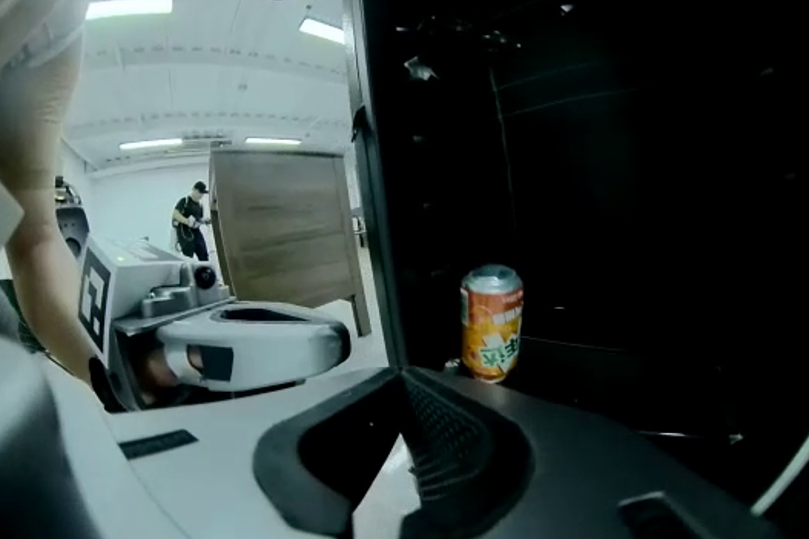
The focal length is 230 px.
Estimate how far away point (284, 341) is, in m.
0.094
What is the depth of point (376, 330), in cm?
109.4
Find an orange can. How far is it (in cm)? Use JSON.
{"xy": [493, 321], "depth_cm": 20.5}
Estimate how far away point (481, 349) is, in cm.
21.5
